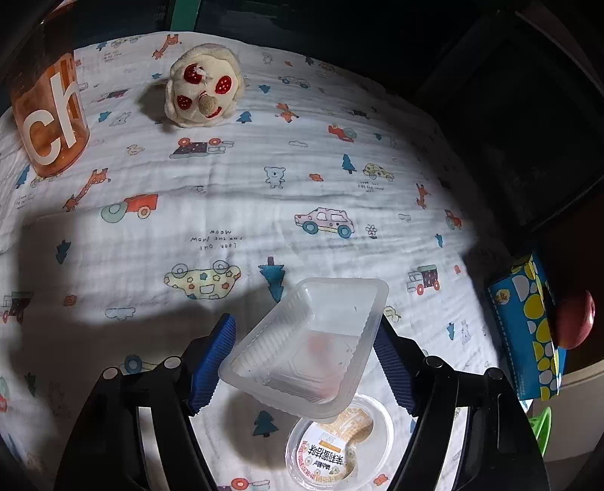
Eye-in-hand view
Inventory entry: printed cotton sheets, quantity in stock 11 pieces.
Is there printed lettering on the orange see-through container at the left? Yes, it has large white letters on it.
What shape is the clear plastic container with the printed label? Round
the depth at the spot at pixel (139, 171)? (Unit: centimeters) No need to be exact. 15
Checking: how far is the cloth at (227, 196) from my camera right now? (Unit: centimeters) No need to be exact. 16
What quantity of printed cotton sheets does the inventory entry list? 11 pieces
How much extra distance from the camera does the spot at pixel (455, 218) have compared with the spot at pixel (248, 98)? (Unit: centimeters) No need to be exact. 6
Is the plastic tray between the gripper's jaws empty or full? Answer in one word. Empty
